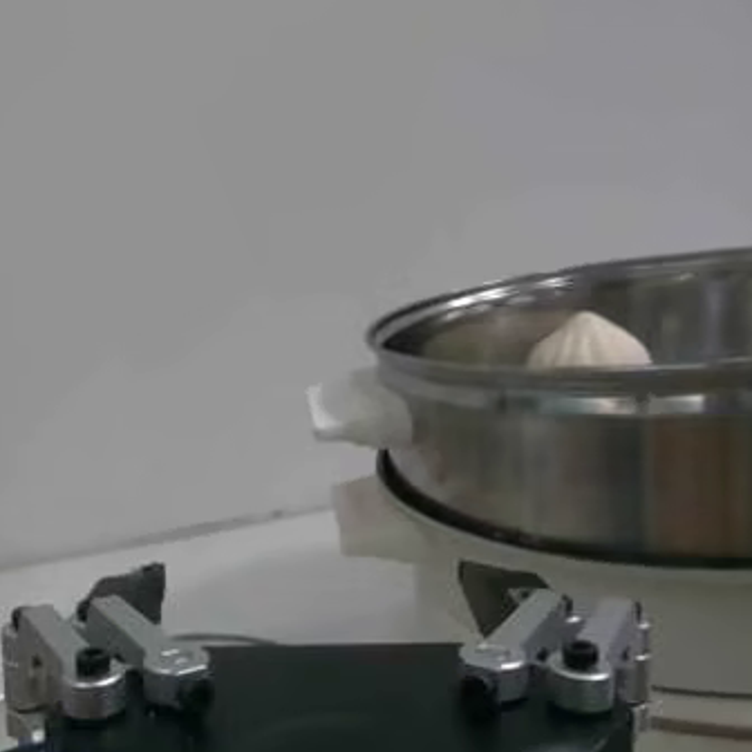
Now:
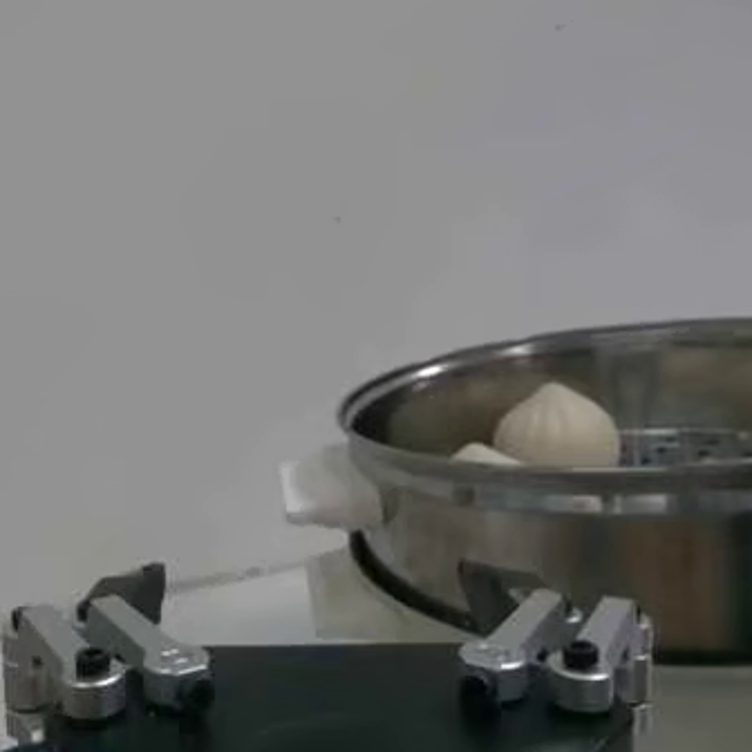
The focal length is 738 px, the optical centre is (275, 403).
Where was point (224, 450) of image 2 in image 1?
[249, 392]
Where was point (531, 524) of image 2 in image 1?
[564, 430]
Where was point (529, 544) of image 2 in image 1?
[562, 451]
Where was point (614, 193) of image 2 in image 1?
[652, 130]
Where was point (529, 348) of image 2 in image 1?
[564, 279]
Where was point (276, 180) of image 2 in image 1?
[303, 115]
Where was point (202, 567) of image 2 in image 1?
[227, 511]
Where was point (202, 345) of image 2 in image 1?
[228, 285]
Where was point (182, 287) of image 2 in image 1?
[208, 226]
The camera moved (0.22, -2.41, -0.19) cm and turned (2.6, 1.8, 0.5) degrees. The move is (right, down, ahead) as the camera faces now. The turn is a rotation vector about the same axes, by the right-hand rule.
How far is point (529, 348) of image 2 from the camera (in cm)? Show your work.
Match in image 1: (564, 279)
Lens distortion: small
Without the rotation = (564, 279) rotated by (-2.6, -1.8, -0.5) degrees = (535, 312)
Shift in y = 312 - 348 = -36 px
Pixels from centre = 312 - 403 = -91 px
Depth = (focal length * move down - pixels from centre * move ahead) / shift = (738 * (-2.41) - (-91) * (-0.19)) / (-36) = (-1778.58 - 17.29) / (-36) = -1795.87 / (-36) = 49.9 cm
